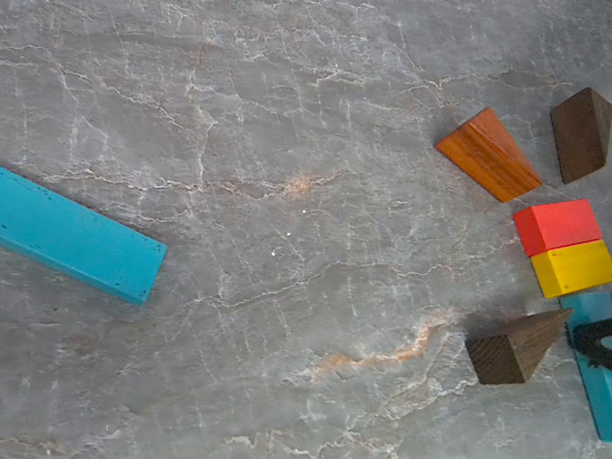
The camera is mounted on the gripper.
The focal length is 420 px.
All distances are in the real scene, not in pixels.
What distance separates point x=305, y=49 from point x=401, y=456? I get 245mm.
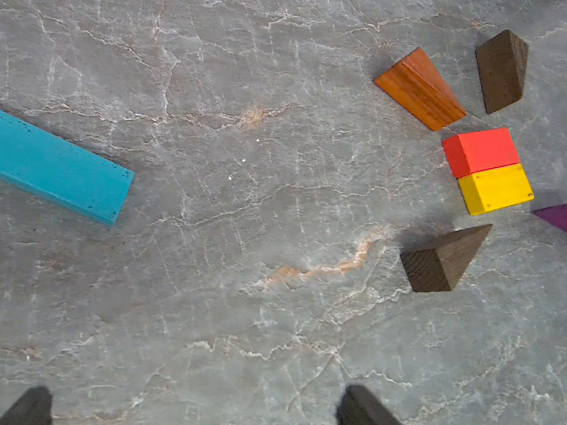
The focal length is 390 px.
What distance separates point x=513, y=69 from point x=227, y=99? I get 254mm.
